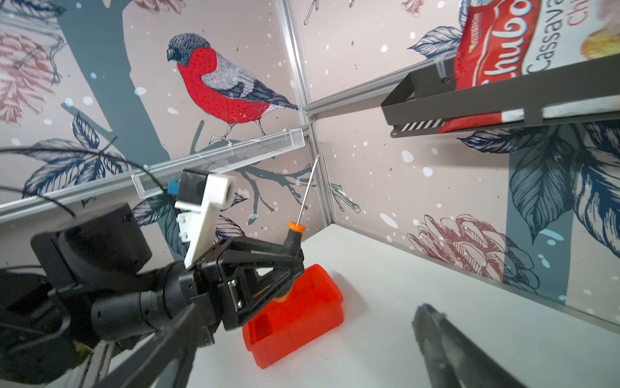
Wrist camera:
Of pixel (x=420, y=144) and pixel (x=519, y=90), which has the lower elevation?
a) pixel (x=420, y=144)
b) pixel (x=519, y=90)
a) pixel (x=420, y=144)
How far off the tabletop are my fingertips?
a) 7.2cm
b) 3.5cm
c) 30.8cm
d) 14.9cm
c) 30.8cm
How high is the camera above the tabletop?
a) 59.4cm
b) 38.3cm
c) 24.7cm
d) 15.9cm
b) 38.3cm
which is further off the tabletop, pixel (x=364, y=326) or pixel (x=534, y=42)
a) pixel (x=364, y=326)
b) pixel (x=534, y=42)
b) pixel (x=534, y=42)
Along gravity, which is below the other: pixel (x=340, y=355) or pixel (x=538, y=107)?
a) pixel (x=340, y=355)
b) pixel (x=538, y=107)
a) pixel (x=340, y=355)
